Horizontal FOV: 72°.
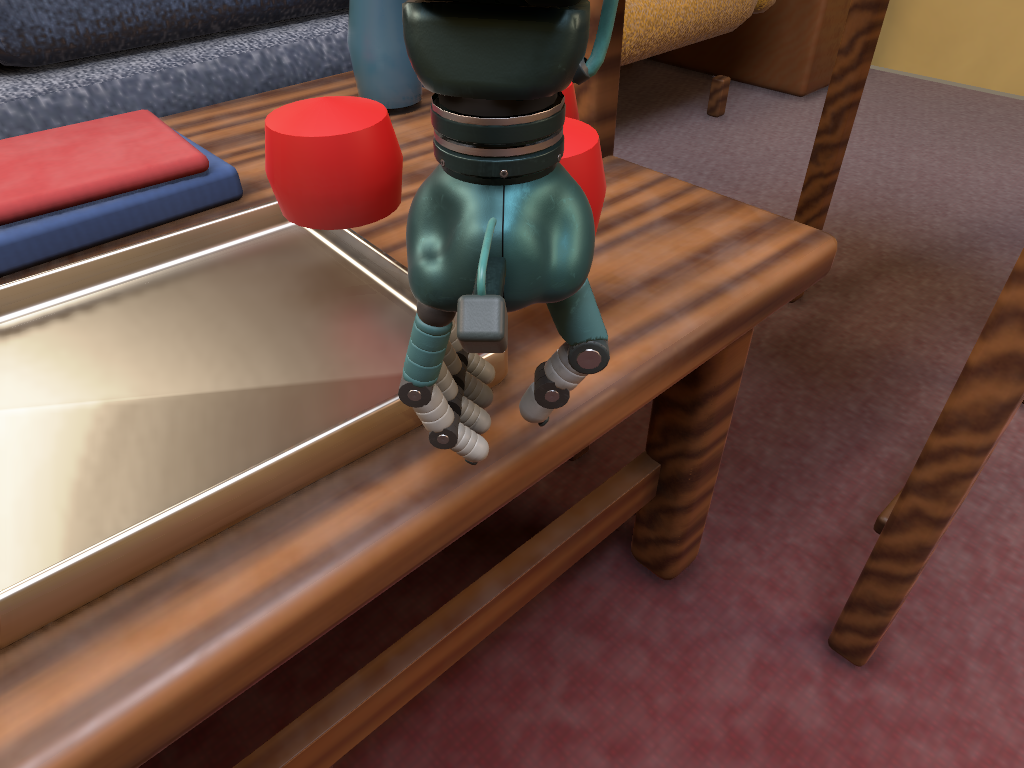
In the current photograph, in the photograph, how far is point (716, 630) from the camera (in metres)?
0.941

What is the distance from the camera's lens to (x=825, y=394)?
1.312m

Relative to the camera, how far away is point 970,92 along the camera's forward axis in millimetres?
2643

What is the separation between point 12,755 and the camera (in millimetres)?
324

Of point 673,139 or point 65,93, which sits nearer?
point 65,93

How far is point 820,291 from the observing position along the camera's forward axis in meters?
1.587

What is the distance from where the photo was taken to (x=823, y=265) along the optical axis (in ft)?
2.293

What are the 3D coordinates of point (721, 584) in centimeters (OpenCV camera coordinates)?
(29.6, 28.3, 99.6)

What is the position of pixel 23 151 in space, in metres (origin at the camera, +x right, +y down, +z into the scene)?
(-0.513, -0.244, 0.741)

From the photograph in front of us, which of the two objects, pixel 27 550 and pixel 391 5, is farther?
pixel 391 5

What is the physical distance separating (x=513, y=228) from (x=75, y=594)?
0.989ft

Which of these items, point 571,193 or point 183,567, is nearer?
point 571,193

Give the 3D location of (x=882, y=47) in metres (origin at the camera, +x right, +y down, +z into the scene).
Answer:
(1.510, -1.371, 2.873)

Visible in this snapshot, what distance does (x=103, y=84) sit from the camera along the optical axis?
962 mm

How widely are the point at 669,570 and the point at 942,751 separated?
1.192 feet

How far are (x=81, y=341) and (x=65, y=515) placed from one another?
194mm

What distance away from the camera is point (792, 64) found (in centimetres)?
257.6

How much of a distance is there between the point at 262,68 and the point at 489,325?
1011mm

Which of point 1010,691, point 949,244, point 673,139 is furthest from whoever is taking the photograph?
point 673,139

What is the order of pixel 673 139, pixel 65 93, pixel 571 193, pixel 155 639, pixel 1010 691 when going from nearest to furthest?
pixel 571 193 → pixel 155 639 → pixel 1010 691 → pixel 65 93 → pixel 673 139

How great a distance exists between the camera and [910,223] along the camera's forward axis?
6.020ft

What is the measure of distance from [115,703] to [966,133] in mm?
2779

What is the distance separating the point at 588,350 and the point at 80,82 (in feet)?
3.061
